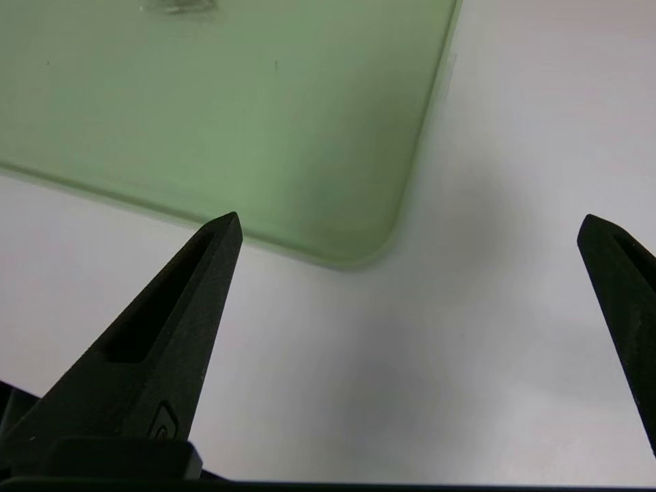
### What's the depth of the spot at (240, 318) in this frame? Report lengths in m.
0.279

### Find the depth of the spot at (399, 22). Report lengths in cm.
26.5

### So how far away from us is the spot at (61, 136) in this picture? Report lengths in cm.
33.5

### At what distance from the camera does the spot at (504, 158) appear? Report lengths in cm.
24.0

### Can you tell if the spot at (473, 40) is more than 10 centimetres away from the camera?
Yep

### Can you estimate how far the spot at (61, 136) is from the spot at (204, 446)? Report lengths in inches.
9.4

